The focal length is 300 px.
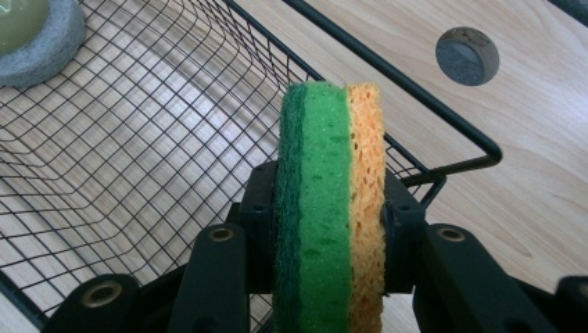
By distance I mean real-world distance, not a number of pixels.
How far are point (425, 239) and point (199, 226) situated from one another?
153 millimetres

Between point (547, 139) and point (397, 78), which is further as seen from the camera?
point (547, 139)

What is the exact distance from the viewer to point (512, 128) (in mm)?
216

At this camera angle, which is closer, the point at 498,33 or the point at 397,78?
the point at 397,78

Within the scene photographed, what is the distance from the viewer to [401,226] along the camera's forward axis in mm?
74

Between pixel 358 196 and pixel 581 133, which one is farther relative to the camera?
pixel 581 133

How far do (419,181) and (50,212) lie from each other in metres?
0.220

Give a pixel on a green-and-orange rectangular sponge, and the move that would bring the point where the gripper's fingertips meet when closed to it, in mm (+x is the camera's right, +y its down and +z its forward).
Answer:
[330, 201], offset (0, 2, -40)

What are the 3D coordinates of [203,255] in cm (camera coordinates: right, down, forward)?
(-1.9, 1.9, 6.4)

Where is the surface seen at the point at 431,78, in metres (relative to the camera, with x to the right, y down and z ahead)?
(0.102, -0.065, 0.221)

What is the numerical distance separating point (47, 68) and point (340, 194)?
0.731ft

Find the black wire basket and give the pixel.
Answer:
(139, 160)

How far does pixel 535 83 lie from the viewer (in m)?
0.224

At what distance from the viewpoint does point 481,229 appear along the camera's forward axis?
0.202m

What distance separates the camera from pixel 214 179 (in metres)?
0.198

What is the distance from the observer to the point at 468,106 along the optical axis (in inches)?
8.59

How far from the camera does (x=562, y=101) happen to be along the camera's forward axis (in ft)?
0.729

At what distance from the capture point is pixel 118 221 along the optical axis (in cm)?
19.0
